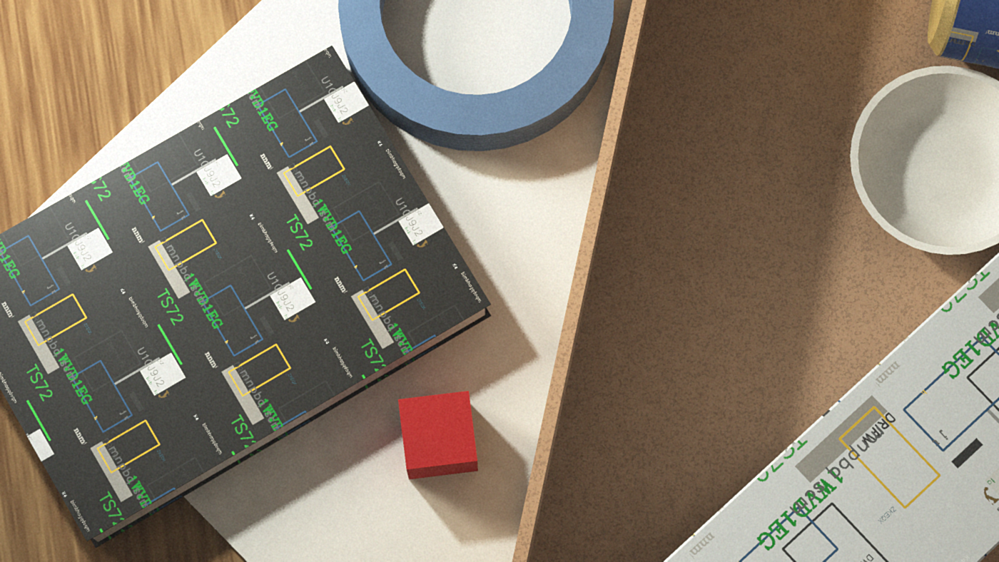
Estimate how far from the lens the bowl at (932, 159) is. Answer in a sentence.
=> The camera is 103.1cm from the bowl at (932, 159).
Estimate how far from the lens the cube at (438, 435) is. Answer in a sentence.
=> The camera is 98.7cm from the cube at (438, 435).
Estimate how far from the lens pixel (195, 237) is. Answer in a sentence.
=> The camera is 100.8cm from pixel (195, 237).
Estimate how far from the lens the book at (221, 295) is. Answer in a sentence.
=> The camera is 100.3cm from the book at (221, 295).
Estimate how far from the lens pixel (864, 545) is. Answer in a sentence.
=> The camera is 93.3cm from pixel (864, 545).
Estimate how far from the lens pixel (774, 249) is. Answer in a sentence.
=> The camera is 102.7cm from pixel (774, 249).
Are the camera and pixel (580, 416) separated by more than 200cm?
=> No
